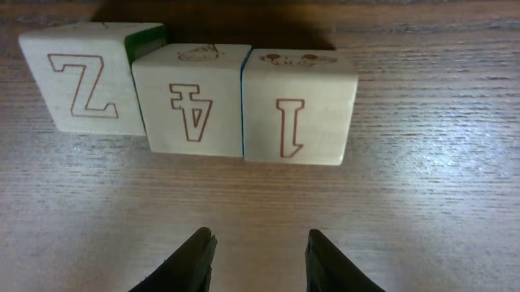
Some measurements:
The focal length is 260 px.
**you're the gripper. is the pale block near (187, 75) less than 3 centimetres from your fingertips? True or false?**
false

**pointing at the pale tan-marked cube near (298, 82): required horizontal and vertical move
(in centimetres)**
right 1.1 centimetres / up 5.7 centimetres

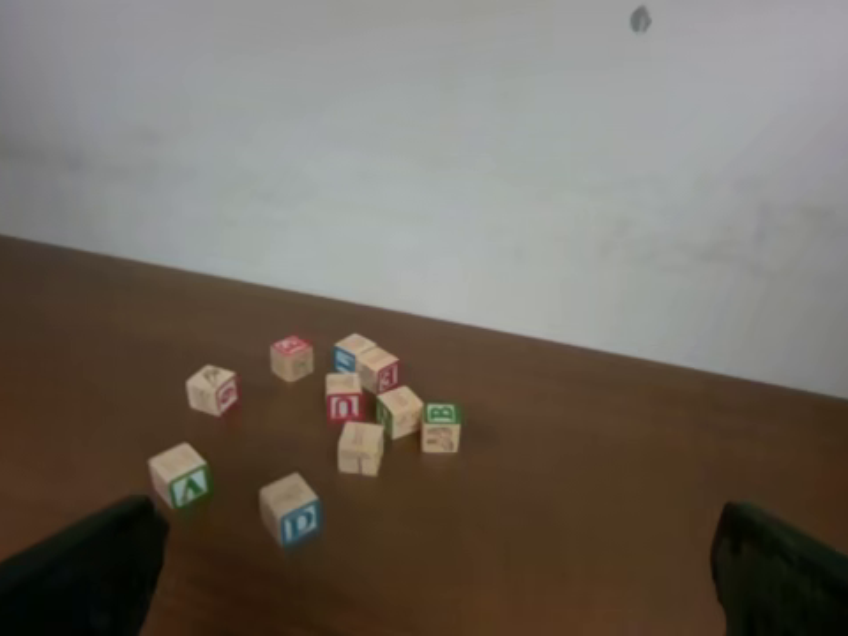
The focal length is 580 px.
**you're the gripper. is the red-faced cube near (343, 382) less than 70 centimetres from your fingertips? True or false?**
true

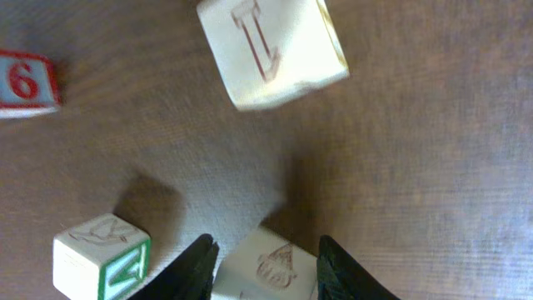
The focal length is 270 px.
**you're the gripper. is the pale block near (272, 40) less than 5 centimetres from your fingertips? True or false?**
false

